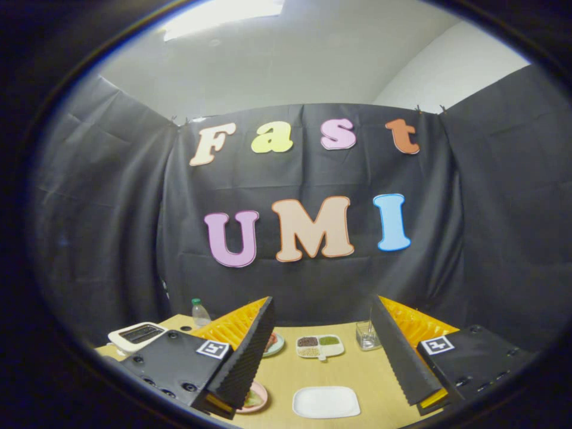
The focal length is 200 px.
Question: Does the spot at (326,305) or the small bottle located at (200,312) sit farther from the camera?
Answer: The spot at (326,305)

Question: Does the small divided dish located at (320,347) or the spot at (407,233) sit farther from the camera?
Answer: The spot at (407,233)

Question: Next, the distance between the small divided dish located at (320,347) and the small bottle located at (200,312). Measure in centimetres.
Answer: 41.7 centimetres

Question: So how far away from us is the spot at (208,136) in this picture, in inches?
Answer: 43.0 inches

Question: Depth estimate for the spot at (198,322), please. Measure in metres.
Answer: 0.503 metres

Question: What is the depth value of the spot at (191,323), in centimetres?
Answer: 72.7 centimetres

